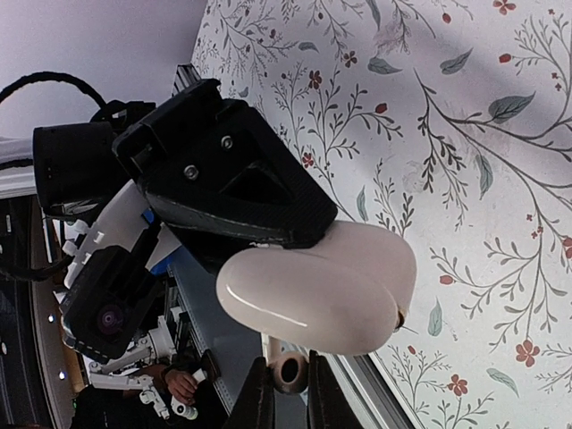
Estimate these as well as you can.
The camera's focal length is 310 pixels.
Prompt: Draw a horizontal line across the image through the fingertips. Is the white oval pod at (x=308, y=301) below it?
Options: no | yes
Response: no

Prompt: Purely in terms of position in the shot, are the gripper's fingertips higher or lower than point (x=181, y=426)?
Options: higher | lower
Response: higher

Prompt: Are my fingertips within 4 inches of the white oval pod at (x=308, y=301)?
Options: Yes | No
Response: Yes

